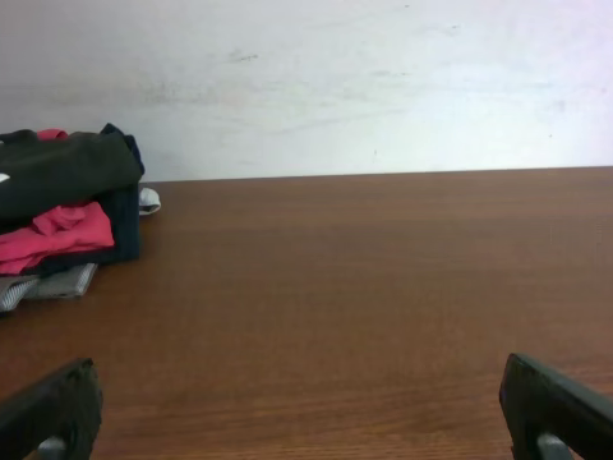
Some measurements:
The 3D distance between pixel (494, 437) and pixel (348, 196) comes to 35.9 cm.
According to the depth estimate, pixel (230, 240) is 47.1 cm from the camera.
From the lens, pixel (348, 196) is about 56.6 cm away.
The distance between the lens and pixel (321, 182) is 61.0 cm.
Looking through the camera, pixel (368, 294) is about 38.6 cm away.
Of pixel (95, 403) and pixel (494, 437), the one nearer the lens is pixel (95, 403).
